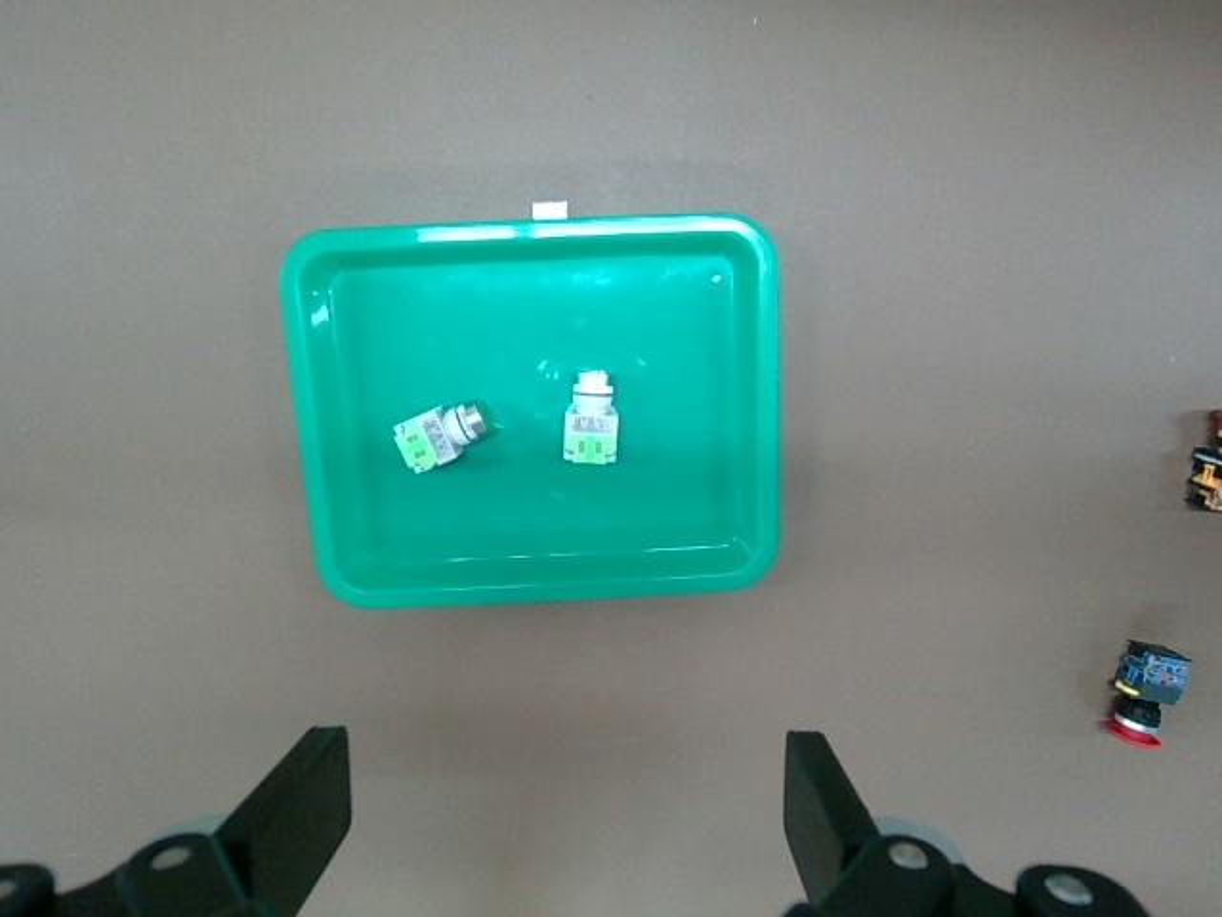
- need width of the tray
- 33.5 cm
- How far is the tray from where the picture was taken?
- 54.3 cm
